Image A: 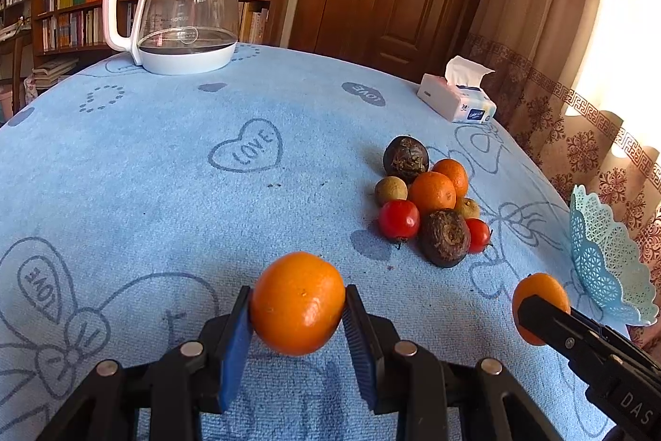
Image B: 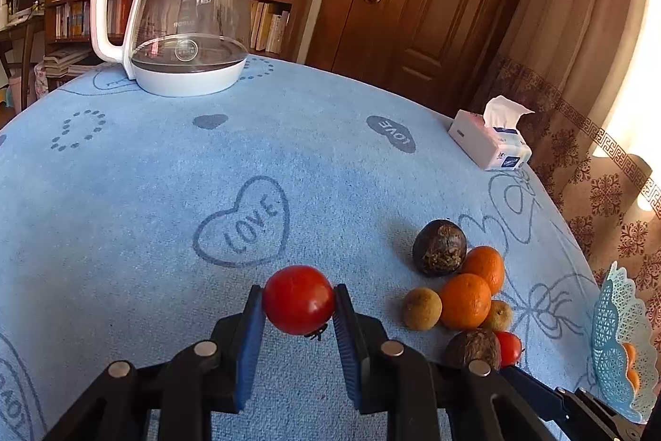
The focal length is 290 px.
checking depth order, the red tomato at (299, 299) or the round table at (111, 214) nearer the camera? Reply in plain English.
The red tomato.
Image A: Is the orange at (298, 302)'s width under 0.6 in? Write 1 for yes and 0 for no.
0
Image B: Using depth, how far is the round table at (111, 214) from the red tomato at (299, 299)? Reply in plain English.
Close to 5.5 in.
